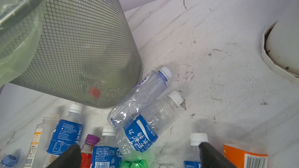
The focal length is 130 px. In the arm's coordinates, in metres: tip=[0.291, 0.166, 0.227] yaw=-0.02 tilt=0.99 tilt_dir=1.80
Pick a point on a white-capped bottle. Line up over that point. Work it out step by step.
White-capped bottle: pixel (141, 93)
Going straight down, the gripper lands at: (172, 147)
Error right in the image ≈ -0.049 m
Error up in the image ≈ 0.104 m
Image right, in the arm's axes = (cos(yaw), sin(yaw)) = (cos(-0.02), sin(-0.02)) = (1.000, -0.020)
Image up, in the arm's axes = (-sin(yaw), cos(yaw)) = (0.020, 1.000)
Move = error right · image right + error up · image up = -0.049 · (1.000, -0.020) + 0.104 · (0.020, 1.000) = (-0.047, 0.105) m
Target = tip + move = (0.291, 0.166) + (-0.047, 0.105) = (0.244, 0.271) m
Distance to move = √((-0.047)² + 0.105²) = 0.115 m
Lined up already (within 0.02 m)? 0.115 ≥ 0.02, so no
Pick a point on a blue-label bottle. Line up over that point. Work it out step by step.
Blue-label bottle: pixel (147, 124)
Going straight down, the gripper lands at: (172, 147)
Error right in the image ≈ -0.035 m
Error up in the image ≈ 0.038 m
Image right, in the arm's axes = (cos(yaw), sin(yaw)) = (cos(-0.02), sin(-0.02)) = (1.000, -0.020)
Image up, in the arm's axes = (-sin(yaw), cos(yaw)) = (0.020, 1.000)
Move = error right · image right + error up · image up = -0.035 · (1.000, -0.020) + 0.038 · (0.020, 1.000) = (-0.034, 0.039) m
Target = tip + move = (0.291, 0.166) + (-0.034, 0.039) = (0.257, 0.205) m
Distance to move = √((-0.034)² + 0.039²) = 0.052 m
Lined up already (within 0.02 m)? 0.052 ≥ 0.02, so no
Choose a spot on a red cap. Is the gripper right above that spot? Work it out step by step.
Red cap: pixel (94, 92)
Going straight down, the gripper lands at: (172, 147)
Error right in the image ≈ -0.122 m
Error up in the image ≈ 0.092 m
Image right, in the arm's axes = (cos(yaw), sin(yaw)) = (cos(-0.02), sin(-0.02)) = (1.000, -0.020)
Image up, in the arm's axes = (-sin(yaw), cos(yaw)) = (0.020, 1.000)
Move = error right · image right + error up · image up = -0.122 · (1.000, -0.020) + 0.092 · (0.020, 1.000) = (-0.120, 0.094) m
Target = tip + move = (0.291, 0.166) + (-0.120, 0.094) = (0.171, 0.260) m
Distance to move = √((-0.120)² + 0.094²) = 0.152 m
Lined up (within 0.02 m)? 0.152 ≥ 0.02, so no
